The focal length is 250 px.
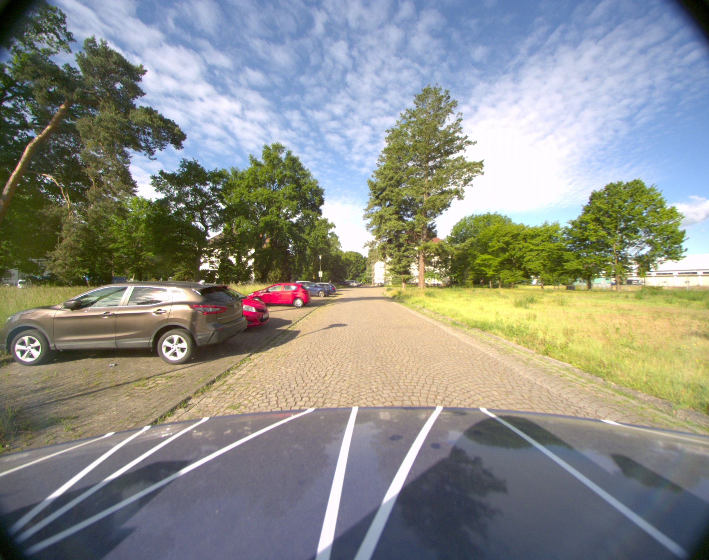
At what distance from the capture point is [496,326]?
7.74 meters

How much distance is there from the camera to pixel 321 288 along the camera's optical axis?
25315mm

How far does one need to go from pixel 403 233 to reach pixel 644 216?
23765mm

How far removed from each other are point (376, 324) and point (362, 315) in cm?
228

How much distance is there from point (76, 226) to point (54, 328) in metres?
21.2

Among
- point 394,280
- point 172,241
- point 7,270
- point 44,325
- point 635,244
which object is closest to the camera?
point 44,325

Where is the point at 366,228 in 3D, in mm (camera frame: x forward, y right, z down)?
(41645, 1826, -9094)

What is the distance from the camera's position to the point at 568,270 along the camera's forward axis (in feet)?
96.1

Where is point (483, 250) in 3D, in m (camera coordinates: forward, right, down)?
(42.51, 21.84, -5.47)

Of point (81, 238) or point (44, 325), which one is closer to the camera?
point (44, 325)

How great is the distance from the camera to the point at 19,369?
15.1 feet

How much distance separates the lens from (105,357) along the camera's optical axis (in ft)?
15.2

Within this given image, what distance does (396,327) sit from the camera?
29.3 ft

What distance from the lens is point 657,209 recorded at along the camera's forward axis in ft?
79.3

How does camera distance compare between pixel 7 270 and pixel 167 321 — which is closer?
pixel 167 321

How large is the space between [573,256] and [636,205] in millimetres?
6600

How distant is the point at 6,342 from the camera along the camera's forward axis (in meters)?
4.58

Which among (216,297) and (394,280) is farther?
(394,280)

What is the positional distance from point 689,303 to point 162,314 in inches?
1022

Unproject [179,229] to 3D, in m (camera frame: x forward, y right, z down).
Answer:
(30.29, -21.50, -6.53)

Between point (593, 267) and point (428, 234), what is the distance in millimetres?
18875

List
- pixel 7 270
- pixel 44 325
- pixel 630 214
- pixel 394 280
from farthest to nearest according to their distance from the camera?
pixel 394 280, pixel 7 270, pixel 630 214, pixel 44 325

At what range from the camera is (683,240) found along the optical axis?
20.6 meters
